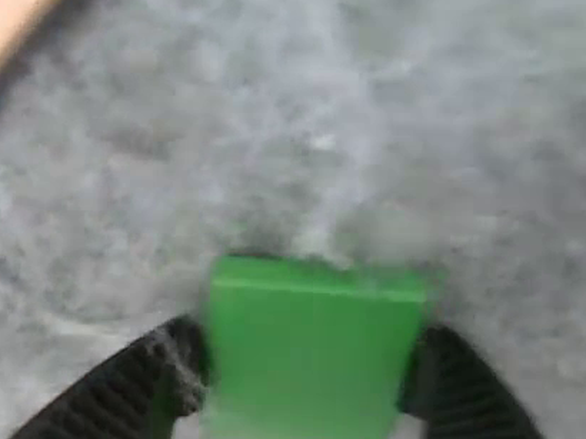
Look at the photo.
What depth does the camera see the point at column 163, row 203 at?
A. 96 cm
B. 46 cm
C. 10 cm
D. 22 cm
Answer:
C. 10 cm
I want to know how far the point at column 413, row 270 is from the camera.
A. 81 cm
B. 42 cm
C. 22 cm
D. 11 cm
Answer:
D. 11 cm
How distant is the point at column 83, row 369 from the point at column 280, row 166?
A. 11 cm
B. 3 cm
C. 6 cm
D. 21 cm
Answer:
C. 6 cm
depth of the green square at column 316, row 321
A. 36 cm
B. 11 cm
C. 20 cm
D. 67 cm
Answer:
B. 11 cm
What's the distance to the point at column 375, row 416 from the camera position?
A. 7 cm
B. 12 cm
C. 4 cm
Answer:
B. 12 cm
